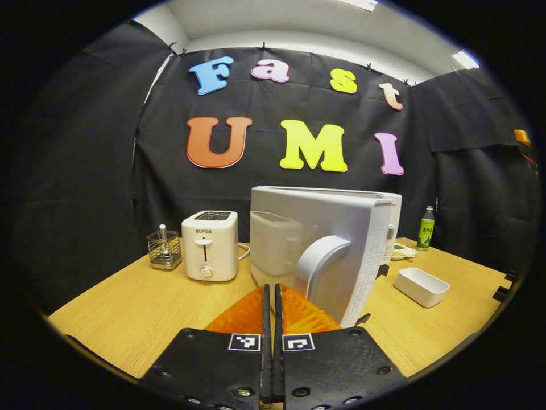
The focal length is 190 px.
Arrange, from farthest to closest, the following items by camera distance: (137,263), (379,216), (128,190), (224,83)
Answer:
(224,83) → (128,190) → (137,263) → (379,216)

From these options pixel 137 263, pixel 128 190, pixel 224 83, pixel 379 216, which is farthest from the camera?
pixel 224 83

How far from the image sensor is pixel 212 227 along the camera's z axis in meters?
0.34

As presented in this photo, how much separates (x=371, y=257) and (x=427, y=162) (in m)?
1.22

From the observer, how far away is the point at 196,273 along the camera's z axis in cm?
34.4

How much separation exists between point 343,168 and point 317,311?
0.85 m

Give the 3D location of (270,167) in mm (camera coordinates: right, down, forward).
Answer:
(-12, -187, 788)

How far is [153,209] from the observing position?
65.8 centimetres

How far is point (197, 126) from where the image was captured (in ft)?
2.30

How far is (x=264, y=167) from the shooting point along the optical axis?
78.3 centimetres

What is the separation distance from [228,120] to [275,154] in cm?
28.9

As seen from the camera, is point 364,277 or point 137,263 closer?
point 364,277

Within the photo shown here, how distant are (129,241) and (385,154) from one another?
4.351 ft

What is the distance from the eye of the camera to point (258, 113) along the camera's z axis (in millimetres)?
770

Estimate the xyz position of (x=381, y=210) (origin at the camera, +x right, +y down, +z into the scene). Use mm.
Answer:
(82, 4, 119)

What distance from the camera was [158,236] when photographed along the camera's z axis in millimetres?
394

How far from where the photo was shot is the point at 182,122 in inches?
26.80

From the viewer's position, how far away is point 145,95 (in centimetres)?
55.7

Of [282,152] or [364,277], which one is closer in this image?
[364,277]

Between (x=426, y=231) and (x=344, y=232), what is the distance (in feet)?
2.15

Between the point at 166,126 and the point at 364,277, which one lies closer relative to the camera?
the point at 364,277

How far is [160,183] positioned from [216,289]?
0.57 meters

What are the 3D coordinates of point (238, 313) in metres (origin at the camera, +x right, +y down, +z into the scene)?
(-0.022, 0.077, 0.094)
